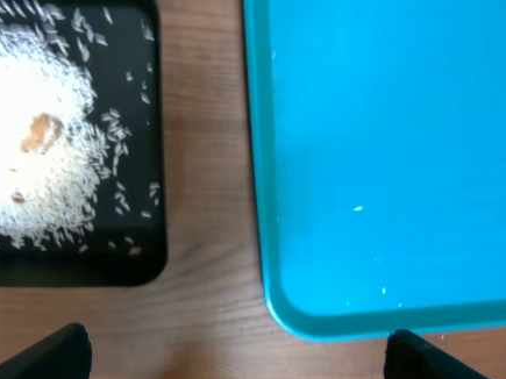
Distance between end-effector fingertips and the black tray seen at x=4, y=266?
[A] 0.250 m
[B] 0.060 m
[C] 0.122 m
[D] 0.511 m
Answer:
A
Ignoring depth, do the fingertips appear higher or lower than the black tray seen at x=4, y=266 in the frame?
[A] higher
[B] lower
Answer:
B
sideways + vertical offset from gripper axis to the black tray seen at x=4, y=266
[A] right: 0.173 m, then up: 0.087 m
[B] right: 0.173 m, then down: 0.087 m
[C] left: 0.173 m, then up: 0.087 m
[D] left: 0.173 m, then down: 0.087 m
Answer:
D
